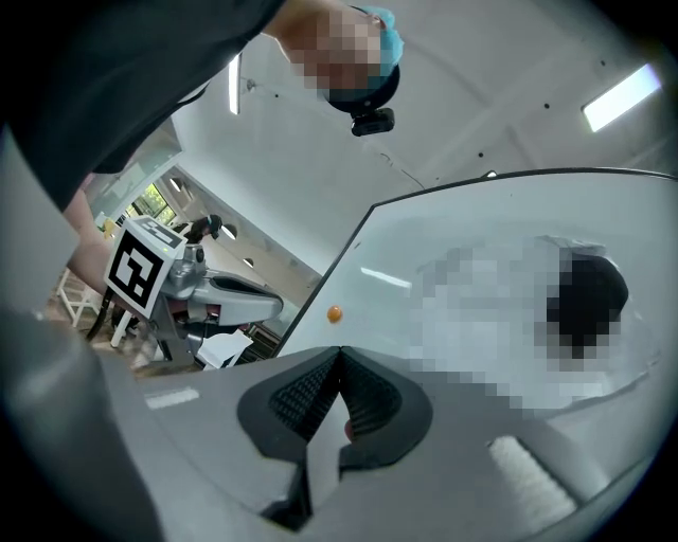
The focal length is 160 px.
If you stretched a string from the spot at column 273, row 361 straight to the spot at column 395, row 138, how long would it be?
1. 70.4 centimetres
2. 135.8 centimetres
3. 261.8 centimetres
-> 3
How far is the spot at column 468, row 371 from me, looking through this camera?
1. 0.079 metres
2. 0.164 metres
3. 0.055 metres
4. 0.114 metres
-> 4
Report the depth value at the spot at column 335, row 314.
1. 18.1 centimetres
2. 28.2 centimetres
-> 2
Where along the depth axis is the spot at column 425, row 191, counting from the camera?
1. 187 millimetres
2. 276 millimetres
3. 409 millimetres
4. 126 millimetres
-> 3
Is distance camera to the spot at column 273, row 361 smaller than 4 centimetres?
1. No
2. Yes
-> 1
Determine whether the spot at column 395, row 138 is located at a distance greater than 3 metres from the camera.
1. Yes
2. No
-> 2
